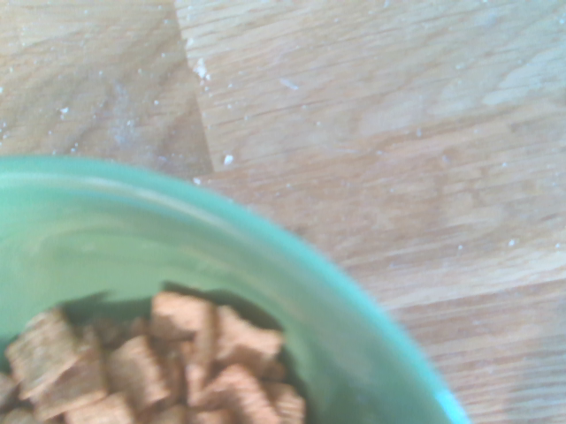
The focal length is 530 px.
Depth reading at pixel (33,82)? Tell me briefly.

It's 16.2 cm away.

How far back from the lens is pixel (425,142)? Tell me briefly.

The camera is 14.7 cm from pixel (425,142).

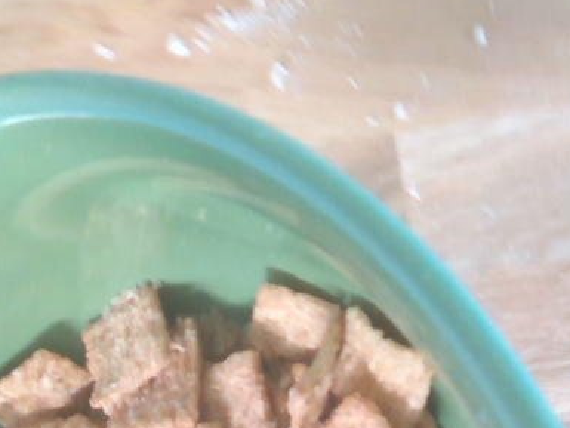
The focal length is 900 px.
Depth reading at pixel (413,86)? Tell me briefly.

It's 30.4 cm away.

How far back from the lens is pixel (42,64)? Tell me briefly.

The camera is 32.3 cm from pixel (42,64).

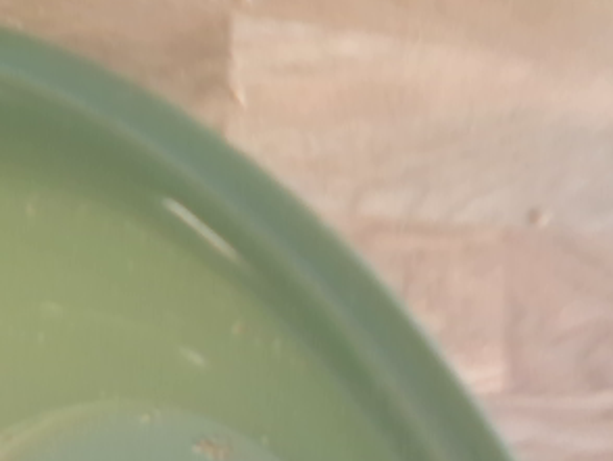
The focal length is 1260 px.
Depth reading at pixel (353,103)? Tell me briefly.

It's 34.5 cm away.

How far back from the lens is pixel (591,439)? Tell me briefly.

The camera is 39.4 cm from pixel (591,439).

